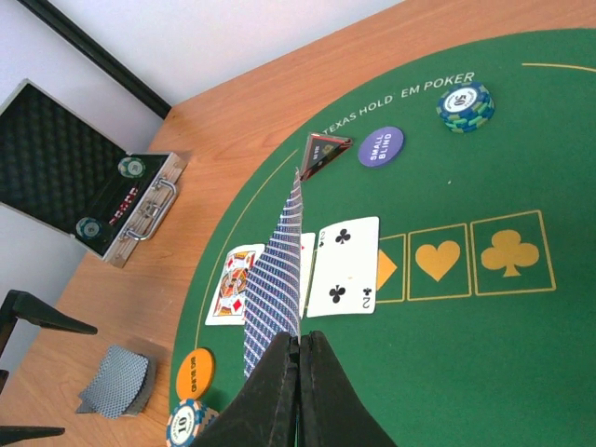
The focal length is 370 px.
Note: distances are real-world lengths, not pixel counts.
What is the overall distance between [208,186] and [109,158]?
32.4cm

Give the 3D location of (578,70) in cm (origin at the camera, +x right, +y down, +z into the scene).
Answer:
(20.8, -11.2, 26.6)

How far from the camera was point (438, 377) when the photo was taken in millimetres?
220

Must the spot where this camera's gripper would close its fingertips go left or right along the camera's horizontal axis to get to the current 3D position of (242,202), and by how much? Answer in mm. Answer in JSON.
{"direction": "left", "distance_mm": 69}

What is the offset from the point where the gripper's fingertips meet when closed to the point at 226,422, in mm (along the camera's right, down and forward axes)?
(-12, -3, -42)

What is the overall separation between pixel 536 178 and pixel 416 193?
0.278ft

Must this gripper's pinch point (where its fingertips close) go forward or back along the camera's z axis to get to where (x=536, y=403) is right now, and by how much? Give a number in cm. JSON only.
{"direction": "forward", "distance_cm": 9.0}

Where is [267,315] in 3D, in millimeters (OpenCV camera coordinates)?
(-11, 34, 131)

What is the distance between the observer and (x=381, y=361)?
0.246 metres

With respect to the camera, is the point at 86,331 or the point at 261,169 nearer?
the point at 86,331

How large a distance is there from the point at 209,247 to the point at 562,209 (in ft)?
1.160

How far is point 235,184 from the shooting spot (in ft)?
1.609

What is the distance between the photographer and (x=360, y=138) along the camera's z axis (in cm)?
37.8

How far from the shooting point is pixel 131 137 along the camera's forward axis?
2.773ft

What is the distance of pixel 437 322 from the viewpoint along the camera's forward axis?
237 mm

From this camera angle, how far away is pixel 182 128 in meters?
0.736

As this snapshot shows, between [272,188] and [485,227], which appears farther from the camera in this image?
[272,188]

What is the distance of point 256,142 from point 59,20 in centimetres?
55.4

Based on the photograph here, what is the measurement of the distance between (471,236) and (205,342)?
26.4cm

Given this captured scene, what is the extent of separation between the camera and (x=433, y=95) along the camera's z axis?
1.135 feet

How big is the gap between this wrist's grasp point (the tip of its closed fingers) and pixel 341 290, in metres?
0.199

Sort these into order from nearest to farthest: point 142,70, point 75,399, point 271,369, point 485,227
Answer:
point 271,369 < point 485,227 < point 75,399 < point 142,70

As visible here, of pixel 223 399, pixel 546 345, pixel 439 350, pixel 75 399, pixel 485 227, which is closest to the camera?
pixel 546 345

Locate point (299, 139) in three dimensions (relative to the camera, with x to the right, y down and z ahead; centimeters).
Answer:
(0.2, -10.1, 44.8)

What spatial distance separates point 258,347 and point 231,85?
649 millimetres

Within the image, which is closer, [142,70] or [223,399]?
[223,399]

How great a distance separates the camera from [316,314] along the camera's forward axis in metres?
0.295
